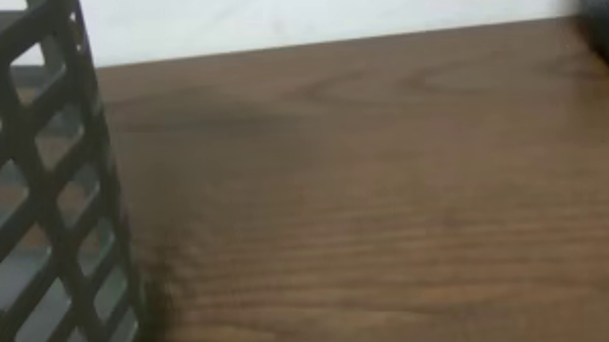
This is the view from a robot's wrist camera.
Prompt: Which one is closer to the lens, the point at (512,19) or the point at (255,194), in this image?
Response: point at (255,194)

Prompt: Which one is closer to the lens, the point at (90,202) or the point at (227,155), in this image?
Response: point at (90,202)

Prompt: Which one is closer to the lens, the point at (418,318) or the point at (383,139), in this image?
Response: point at (418,318)

